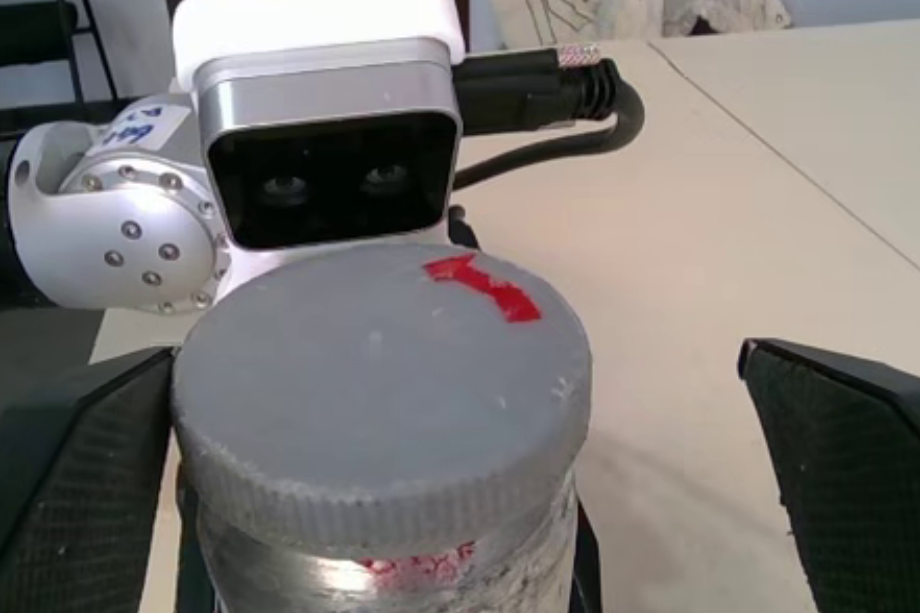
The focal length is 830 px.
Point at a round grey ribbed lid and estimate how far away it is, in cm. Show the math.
Pixel: (382, 399)
Endpoints: (174, 400), (589, 400)
Apparent span = 589 - 174 = 415 px
Actual span ≈ 4.4 cm
Distance from the camera = focal length * actual span / apparent span = 830 * 4.4 / 415 = 8.8 cm
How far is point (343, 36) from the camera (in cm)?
13.3
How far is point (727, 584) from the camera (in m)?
0.27
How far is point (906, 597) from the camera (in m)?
0.07
